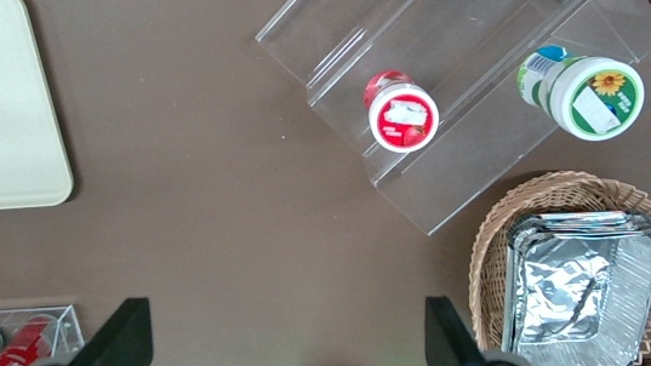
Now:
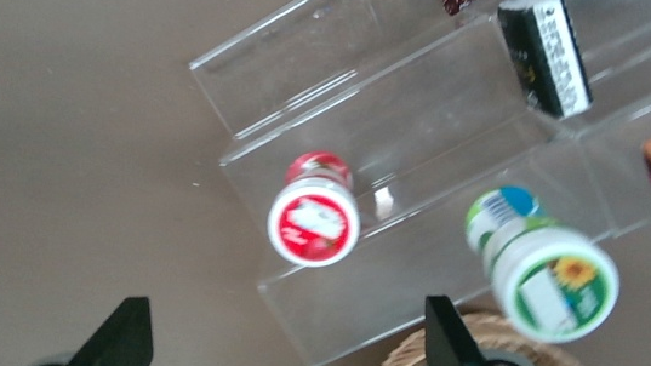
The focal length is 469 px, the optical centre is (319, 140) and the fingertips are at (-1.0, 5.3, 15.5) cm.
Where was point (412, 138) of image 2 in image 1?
[454, 39]
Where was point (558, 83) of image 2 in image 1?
out of view
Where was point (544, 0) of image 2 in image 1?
out of view
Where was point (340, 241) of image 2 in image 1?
[427, 125]
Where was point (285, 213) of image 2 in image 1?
[382, 116]
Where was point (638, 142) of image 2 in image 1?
out of view
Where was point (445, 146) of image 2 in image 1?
[481, 37]
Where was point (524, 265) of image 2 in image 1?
[572, 87]
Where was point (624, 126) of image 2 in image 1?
out of view
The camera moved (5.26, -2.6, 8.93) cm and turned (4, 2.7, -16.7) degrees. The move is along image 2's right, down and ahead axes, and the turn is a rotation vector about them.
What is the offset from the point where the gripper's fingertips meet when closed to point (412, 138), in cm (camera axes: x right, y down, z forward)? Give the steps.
Same point in image 1: (454, 39)
Lens distortion: small
Corrected for the turn = (454, 39) rotated by (-4, -2.7, 16.7) degrees = (448, 112)
Shift in x = 448 − 412 = 36 px
Pixels from centre = 448 − 319 = 129 px
Depth = (focal length × move right − pixels from centre × move ahead) ÷ shift = (469 × 5.26 − 129 × 8.93) ÷ 36 = (2466.94 − 1151.97) ÷ 36 = 1314.97 ÷ 36 = 36.5 cm
Right of the camera = (x − centre x) × depth ÷ focal length = (412 − 319) × 36.5 ÷ 469 = 7.2 cm
Down from the camera = (y − centre y) × depth ÷ focal length = (138 − 140) × 36.5 ÷ 469 = -0.2 cm
From the fingertips = (right, down, depth) − fingertips = (7.2, -0.2, 36.5) − (-1.0, 5.3, 15.5) = (8.2, -5.5, 21.0) cm
Between the fingers? no
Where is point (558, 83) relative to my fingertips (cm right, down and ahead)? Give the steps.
Same point in image 1: out of view, so can't triangulate
Depth by eye ≈ 28.8 cm
Right of the camera = (x − centre x) × depth ÷ focal length = (558 − 319) × 28.8 ÷ 469 = 14.7 cm
Down from the camera = (y − centre y) × depth ÷ focal length = (83 − 140) × 28.8 ÷ 469 = -3.5 cm
From the fingertips = (right, down, depth) − fingertips = (14.7, -3.5, 28.8) − (-1.0, 5.3, 15.5) = (15.7, -8.8, 13.3) cm
Between the fingers? no
